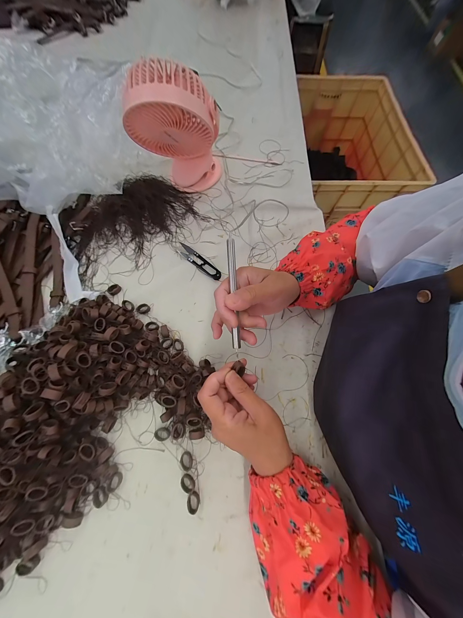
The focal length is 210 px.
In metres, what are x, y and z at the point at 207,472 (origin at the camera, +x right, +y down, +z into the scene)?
(-0.032, 0.221, 0.281)

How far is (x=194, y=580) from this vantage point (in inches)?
9.71

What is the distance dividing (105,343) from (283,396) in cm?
27.1

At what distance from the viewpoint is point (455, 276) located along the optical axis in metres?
0.18

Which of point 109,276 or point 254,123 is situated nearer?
point 109,276

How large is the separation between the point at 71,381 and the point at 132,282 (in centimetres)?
17.7

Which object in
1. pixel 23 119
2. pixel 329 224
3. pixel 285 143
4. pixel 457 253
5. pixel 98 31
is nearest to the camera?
pixel 457 253

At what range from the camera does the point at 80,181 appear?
11.07 inches

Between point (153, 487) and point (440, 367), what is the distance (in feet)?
1.15

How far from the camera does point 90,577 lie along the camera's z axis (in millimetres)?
248

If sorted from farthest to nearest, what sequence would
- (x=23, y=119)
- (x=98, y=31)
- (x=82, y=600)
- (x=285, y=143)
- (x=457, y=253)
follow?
(x=98, y=31)
(x=285, y=143)
(x=23, y=119)
(x=82, y=600)
(x=457, y=253)

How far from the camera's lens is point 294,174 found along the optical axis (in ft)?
1.49

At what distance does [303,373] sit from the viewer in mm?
326

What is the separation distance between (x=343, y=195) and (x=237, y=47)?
62.7cm

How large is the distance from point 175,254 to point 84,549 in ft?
1.39

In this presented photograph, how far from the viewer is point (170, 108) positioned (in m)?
0.28

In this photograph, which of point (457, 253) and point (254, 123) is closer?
point (457, 253)

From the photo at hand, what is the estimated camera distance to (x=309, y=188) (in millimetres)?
449

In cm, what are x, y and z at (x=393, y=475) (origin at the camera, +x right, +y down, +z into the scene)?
(14.5, 14.9, 18.6)

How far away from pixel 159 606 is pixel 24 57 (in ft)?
2.50

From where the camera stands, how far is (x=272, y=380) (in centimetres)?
32.3

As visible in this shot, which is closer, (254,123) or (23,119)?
(23,119)

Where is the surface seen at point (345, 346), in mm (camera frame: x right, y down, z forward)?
(142, 47, 261)
